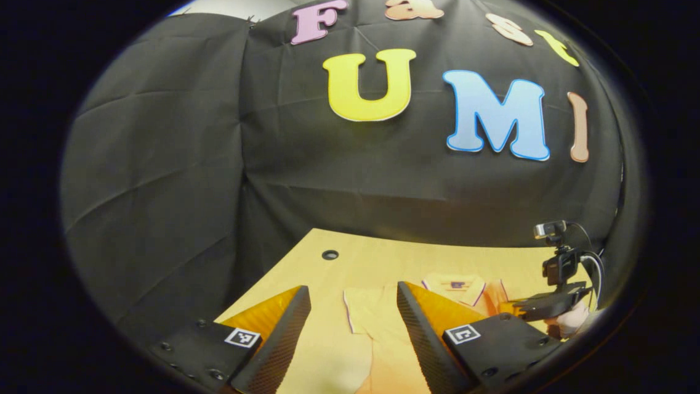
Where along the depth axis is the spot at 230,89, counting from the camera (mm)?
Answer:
~690mm
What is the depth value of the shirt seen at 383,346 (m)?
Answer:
~0.289m
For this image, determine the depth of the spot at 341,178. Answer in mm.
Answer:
~721mm
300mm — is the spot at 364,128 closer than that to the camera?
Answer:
no
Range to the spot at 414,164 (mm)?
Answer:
~624mm
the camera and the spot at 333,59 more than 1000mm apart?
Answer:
no
